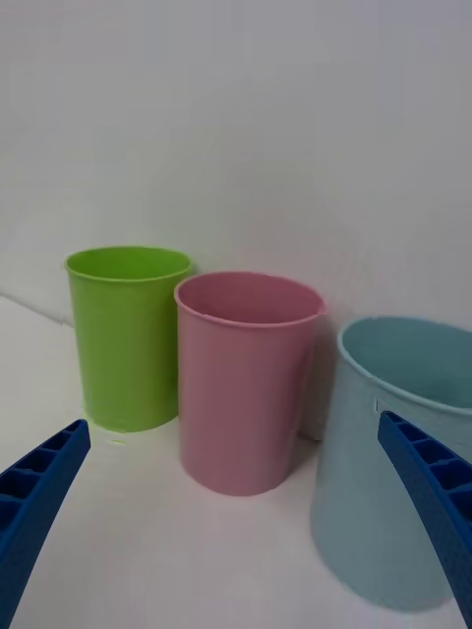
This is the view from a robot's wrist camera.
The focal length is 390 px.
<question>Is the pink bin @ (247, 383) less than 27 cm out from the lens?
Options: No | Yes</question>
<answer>No</answer>
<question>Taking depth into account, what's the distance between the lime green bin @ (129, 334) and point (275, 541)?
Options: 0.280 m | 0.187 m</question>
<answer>0.280 m</answer>
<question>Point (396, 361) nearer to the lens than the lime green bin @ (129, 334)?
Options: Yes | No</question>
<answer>Yes</answer>
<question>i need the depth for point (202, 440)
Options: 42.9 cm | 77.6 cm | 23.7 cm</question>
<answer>42.9 cm</answer>
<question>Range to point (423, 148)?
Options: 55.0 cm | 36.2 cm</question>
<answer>36.2 cm</answer>
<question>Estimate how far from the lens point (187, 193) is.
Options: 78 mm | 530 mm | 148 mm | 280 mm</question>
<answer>530 mm</answer>
